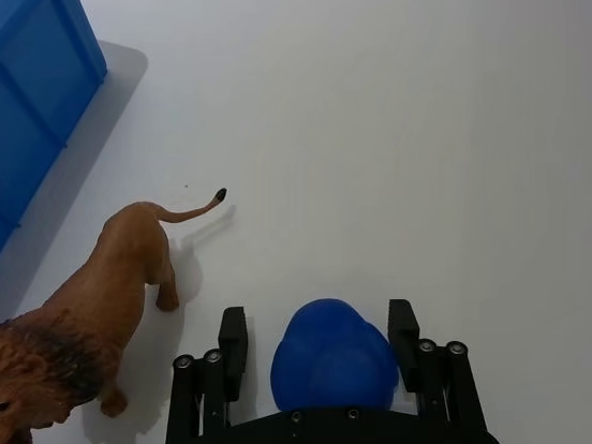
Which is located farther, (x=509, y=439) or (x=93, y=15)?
(x=93, y=15)

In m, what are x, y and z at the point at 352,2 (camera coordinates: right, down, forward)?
(0.039, -0.151, 0.286)

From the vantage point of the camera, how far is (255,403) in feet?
0.547

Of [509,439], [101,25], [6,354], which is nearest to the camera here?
[6,354]

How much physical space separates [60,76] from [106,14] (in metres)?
0.093

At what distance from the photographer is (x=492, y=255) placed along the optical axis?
0.199m

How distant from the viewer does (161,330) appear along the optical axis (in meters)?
0.179

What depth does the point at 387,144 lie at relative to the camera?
228 millimetres

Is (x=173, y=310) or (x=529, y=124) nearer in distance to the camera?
(x=173, y=310)

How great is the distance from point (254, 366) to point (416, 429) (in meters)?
0.082

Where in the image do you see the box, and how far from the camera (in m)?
(8, 53), 0.168 m

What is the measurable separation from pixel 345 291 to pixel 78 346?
4.26 inches

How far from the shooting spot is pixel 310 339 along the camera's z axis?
0.159 m

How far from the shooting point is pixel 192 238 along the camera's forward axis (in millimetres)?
199

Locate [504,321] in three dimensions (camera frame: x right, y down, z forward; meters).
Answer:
(0.092, 0.044, 0.185)

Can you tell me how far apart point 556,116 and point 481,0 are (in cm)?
11.0

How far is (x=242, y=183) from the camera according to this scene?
0.214 meters

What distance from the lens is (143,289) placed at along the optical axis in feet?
0.495
